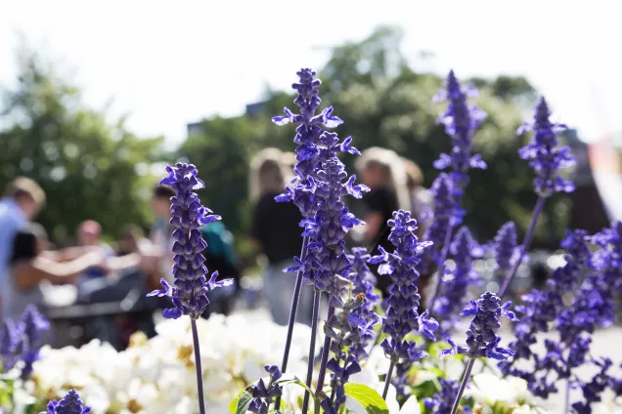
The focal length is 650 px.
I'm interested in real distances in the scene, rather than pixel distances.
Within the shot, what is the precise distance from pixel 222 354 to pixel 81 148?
19.7 metres

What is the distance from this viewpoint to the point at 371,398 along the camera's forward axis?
1.04 metres

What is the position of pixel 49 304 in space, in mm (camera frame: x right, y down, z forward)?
(-2478, 922, 6137)

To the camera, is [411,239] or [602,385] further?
[602,385]

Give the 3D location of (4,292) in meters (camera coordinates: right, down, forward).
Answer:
(-2.52, 0.70, 5.32)

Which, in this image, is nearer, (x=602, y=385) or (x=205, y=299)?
(x=205, y=299)

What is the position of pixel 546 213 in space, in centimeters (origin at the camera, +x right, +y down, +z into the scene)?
(1056, 29, 2909)

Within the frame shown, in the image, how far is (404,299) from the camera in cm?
107

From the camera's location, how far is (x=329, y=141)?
108 centimetres

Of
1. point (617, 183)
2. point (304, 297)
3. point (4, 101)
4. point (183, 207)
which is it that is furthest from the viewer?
point (4, 101)

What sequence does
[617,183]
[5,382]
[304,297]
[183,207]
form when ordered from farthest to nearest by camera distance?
1. [617,183]
2. [304,297]
3. [5,382]
4. [183,207]

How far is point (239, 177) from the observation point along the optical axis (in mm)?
36125

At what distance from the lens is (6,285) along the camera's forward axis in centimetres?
535

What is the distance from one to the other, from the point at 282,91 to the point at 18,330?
3050 centimetres

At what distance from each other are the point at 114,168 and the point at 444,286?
19437 millimetres

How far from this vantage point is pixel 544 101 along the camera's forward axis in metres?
1.77

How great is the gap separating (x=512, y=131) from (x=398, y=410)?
27165mm

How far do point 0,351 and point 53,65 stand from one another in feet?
65.2

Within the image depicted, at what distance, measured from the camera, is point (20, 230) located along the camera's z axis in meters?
5.35

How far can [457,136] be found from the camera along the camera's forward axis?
208 centimetres

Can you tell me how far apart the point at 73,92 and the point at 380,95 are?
1313 cm

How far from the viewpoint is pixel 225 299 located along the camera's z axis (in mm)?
5973
